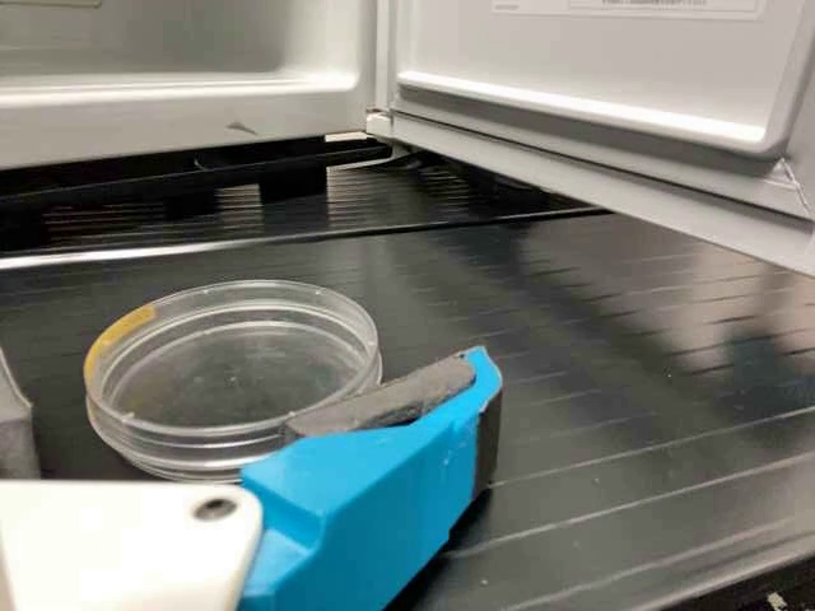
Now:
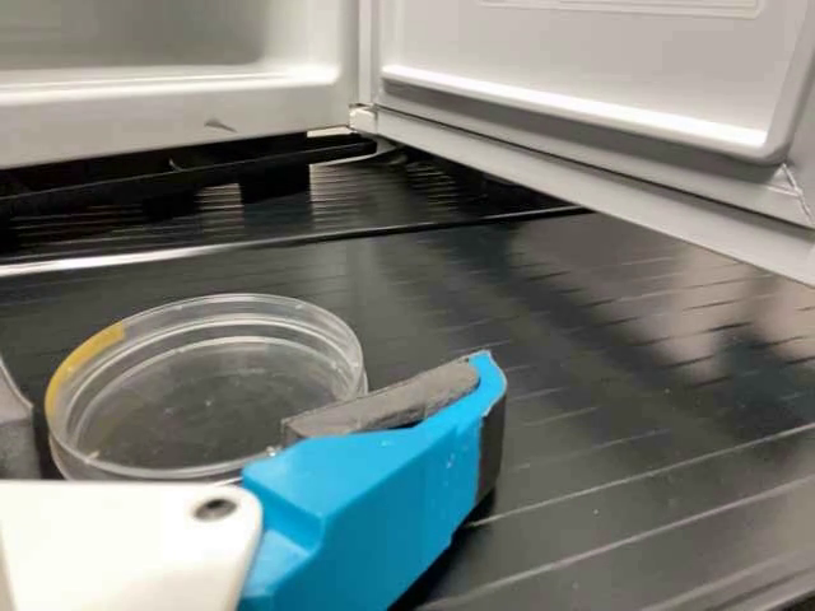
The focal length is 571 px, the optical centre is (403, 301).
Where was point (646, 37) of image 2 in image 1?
[650, 40]
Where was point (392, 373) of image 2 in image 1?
[404, 356]
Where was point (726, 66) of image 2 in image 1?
[726, 66]
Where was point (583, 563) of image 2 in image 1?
[584, 523]
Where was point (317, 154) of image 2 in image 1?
[335, 157]
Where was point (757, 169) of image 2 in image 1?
[755, 164]
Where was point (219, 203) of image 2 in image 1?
[240, 202]
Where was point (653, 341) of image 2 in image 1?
[658, 332]
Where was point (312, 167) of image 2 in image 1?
[329, 170]
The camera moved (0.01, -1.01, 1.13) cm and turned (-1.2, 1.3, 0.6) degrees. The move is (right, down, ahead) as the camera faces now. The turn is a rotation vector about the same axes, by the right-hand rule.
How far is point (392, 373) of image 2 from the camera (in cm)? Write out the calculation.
In image 1: (404, 356)
Lens distortion: small
Corrected for the turn = (404, 356) rotated by (1.2, -1.3, -0.6) degrees = (392, 344)
Parallax in y = 344 − 373 = -29 px
Pixels from centre = 344 − 301 = 43 px
Depth = (focal length × move down − pixels from centre × move ahead) ÷ parallax = (571 × (-1.01) − 43 × 1.13) ÷ (-29) = (-576.71 − 48.59) ÷ (-29) = -625.3 ÷ (-29) = 21.6 cm
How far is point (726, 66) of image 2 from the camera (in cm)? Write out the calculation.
In image 1: (726, 66)
Lens distortion: small
Corrected for the turn = (726, 66) rotated by (1.2, -1.3, -0.6) degrees = (709, 52)
Parallax in x = 709 − 726 = -17 px
Pixels from centre = 709 − 403 = 306 px
Depth = (focal length × move right − pixels from centre × move ahead) ÷ parallax = (571 × 0.01 − 306 × 1.13) ÷ (-17) = (5.71 − 345.78) ÷ (-17) = -340.07 ÷ (-17) = 20.0 cm
